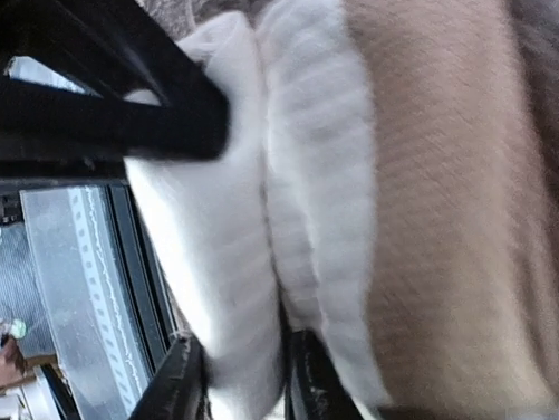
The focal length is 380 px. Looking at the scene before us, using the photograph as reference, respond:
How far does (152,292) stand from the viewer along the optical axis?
164 millimetres

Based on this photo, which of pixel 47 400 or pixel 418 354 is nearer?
pixel 418 354

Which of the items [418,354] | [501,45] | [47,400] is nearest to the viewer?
[501,45]

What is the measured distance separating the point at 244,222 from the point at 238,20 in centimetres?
5.0

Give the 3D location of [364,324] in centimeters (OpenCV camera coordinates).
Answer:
(1.9, 2.5, 7.9)

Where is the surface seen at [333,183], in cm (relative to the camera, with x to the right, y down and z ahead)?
(1.1, -0.5, 7.6)

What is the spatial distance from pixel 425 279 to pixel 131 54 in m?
0.072

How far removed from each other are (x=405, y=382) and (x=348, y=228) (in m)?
0.036

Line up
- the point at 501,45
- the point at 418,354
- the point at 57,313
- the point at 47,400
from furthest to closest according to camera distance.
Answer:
the point at 47,400
the point at 57,313
the point at 418,354
the point at 501,45

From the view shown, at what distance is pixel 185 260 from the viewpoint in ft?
0.255

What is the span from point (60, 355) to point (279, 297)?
558 mm

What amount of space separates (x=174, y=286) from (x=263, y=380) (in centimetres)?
3.0

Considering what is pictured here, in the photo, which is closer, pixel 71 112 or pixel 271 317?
pixel 71 112

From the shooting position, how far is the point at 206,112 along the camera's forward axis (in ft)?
0.263

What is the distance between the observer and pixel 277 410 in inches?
4.19

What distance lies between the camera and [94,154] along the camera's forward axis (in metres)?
0.063

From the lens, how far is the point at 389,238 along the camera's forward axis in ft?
0.235

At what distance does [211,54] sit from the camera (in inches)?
3.31

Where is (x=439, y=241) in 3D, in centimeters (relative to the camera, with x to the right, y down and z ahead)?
(2.9, 0.6, 6.4)

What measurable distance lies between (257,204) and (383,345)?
0.042 meters

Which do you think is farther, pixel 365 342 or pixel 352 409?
pixel 365 342

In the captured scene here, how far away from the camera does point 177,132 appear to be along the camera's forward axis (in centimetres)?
7.4

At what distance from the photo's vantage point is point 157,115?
0.071m
